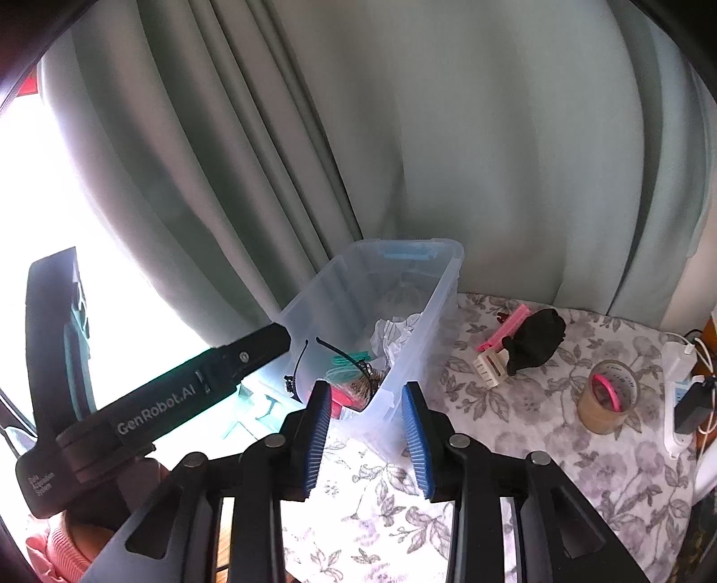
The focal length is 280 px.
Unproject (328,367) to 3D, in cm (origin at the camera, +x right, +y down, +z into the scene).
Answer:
(-5.6, 8.7, 45.2)

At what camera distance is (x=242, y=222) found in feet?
1.246

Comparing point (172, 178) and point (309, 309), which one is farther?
point (309, 309)

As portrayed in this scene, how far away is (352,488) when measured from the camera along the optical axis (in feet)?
1.047

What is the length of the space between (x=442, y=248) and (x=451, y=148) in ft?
0.484

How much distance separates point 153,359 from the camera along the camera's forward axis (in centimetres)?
32.4

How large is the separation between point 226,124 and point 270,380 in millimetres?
370

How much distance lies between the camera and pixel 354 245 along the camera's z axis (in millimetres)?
470

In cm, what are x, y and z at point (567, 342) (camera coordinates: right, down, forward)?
(33.4, 4.6, 35.6)

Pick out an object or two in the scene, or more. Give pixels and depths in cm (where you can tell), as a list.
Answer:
- cream comb-like clip (490, 367): 34.9 cm
- tape roll (605, 399)

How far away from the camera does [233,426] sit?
44.6 cm

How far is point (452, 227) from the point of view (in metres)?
0.413

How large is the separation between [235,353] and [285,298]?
374mm

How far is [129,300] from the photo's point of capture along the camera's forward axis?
0.913 ft

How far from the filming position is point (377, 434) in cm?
26.3

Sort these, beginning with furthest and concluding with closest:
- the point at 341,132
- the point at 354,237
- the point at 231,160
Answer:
the point at 354,237, the point at 341,132, the point at 231,160

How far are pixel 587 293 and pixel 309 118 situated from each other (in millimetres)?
536

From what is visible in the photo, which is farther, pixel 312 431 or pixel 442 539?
pixel 442 539
